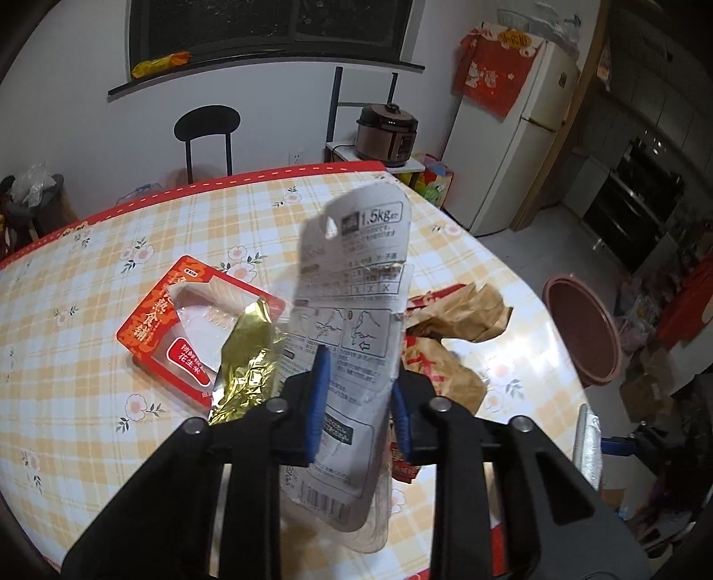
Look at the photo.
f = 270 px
the spot at pixel (x=176, y=107) distance from viewpoint (cm) = 77.7
spatial distance the spot at pixel (x=290, y=125) to the spot at pixel (x=313, y=68) (cm) = 31.6
nearer the camera, the spot at pixel (x=313, y=68) or the spot at pixel (x=453, y=228) = spot at pixel (x=453, y=228)
nearer to lens (the spot at pixel (x=290, y=125) / the spot at pixel (x=377, y=408)) = spot at pixel (x=377, y=408)
the spot at pixel (x=387, y=295) depth (from camera) (cm) = 10.9
